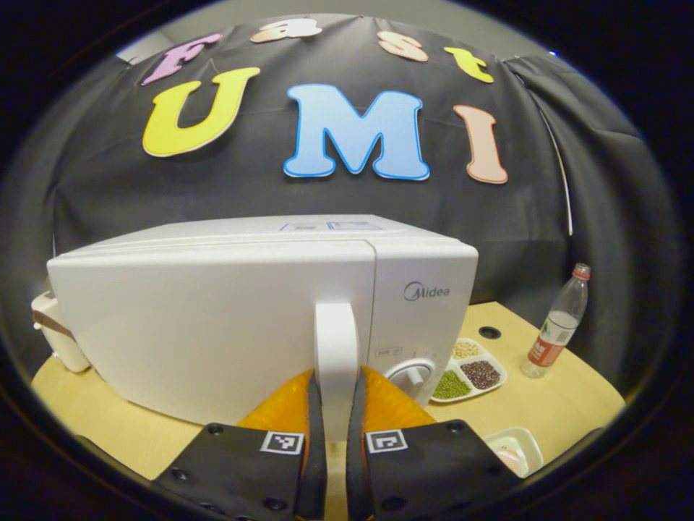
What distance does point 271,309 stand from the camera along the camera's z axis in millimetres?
130

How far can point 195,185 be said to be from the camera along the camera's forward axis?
426 millimetres

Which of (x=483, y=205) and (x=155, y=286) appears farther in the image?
(x=483, y=205)

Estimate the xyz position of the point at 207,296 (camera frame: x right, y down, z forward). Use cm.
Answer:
(-8.6, 2.5, 12.3)

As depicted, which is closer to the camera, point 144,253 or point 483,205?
point 144,253

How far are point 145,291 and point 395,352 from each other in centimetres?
18.6

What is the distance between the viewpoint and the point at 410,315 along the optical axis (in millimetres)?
144

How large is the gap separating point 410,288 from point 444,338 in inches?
2.39

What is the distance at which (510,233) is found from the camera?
22.30 inches

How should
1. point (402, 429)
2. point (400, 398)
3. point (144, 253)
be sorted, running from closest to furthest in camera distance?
1. point (402, 429)
2. point (400, 398)
3. point (144, 253)

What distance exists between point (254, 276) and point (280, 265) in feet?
0.056

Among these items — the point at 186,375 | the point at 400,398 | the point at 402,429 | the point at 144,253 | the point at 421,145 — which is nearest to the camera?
the point at 402,429

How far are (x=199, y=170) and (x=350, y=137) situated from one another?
367mm

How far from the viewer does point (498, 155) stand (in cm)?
53.6

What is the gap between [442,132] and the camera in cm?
50.6

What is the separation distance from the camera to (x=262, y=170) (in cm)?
46.9

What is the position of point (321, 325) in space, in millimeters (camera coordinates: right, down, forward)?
(-13, 39, 116)

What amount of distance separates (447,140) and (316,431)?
0.698 m

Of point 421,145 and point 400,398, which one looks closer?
point 400,398

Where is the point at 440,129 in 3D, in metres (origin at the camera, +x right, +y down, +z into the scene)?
(0.262, -0.408, 0.504)

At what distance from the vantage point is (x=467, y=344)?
38.9cm

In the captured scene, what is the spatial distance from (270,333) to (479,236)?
0.611 meters

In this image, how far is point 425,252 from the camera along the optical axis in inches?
5.35
